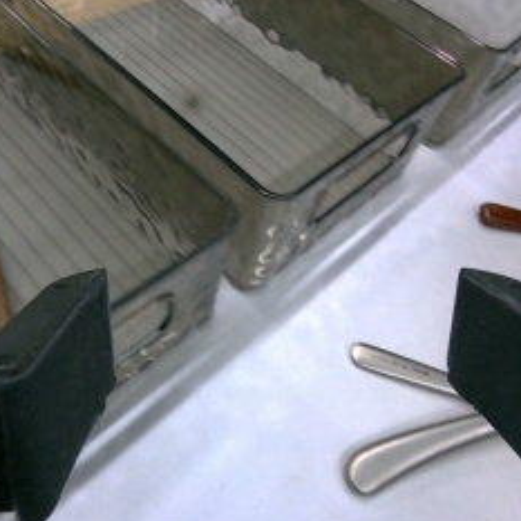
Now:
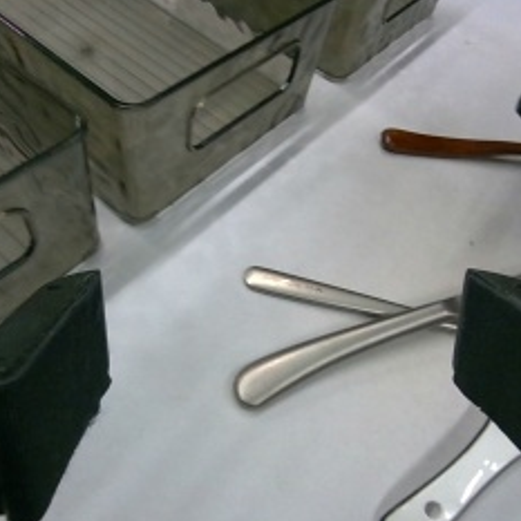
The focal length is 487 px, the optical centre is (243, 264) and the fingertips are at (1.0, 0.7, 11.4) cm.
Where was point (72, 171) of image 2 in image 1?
[216, 258]
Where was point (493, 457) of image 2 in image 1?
out of view
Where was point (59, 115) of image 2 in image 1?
[204, 196]
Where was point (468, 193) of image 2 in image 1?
out of view
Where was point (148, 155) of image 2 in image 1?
[277, 235]
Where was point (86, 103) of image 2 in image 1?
[229, 185]
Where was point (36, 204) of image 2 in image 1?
[181, 289]
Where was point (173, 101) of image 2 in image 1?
[312, 190]
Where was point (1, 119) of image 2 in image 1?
[127, 181]
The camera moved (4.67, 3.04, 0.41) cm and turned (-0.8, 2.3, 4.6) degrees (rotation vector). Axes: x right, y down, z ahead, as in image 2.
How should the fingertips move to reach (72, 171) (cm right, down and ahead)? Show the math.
Match in image 1: (216, 258)
Lens distortion: small
Without the rotation = (216, 258) rotated by (0.8, -2.3, -4.6) degrees = (196, 254)
Parallax in x = 196 - 72 = 124 px
Pixels from centre = 196 - 243 = -47 px
Depth = (focal length * move right - pixels from centre * move ahead) / parallax = (487 * 4.67 - (-47) * 0.41) / 124 = (2274.29 - (-19.27)) / 124 = 2293.56 / 124 = 18.5 cm
Right of the camera = (x - centre x) * depth / focal length = (72 - 243) * 18.5 / 487 = -6.5 cm
Down from the camera = (y - centre y) * depth / focal length = (171 - 264) * 18.5 / 487 = -3.5 cm
From the fingertips = (right, down, depth) - fingertips = (-6.5, -3.5, 18.5) - (1.0, 0.7, 11.4) = (-7.5, -4.2, 7.1) cm
Would the fingertips close on that exact spot? no
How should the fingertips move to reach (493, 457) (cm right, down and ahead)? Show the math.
Match in image 1: out of view, so can't triangulate
Depth by eye ≈ 19.5 cm
Right of the camera = (x - centre x) * depth / focal length = (493 - 243) * 19.5 / 487 = 10.0 cm
Down from the camera = (y - centre y) * depth / focal length = (457 - 264) * 19.5 / 487 = 7.7 cm
From the fingertips = (right, down, depth) - fingertips = (10.0, 7.7, 19.5) - (1.0, 0.7, 11.4) = (9.0, 7.0, 8.1) cm
Would the fingertips close on that exact spot? no
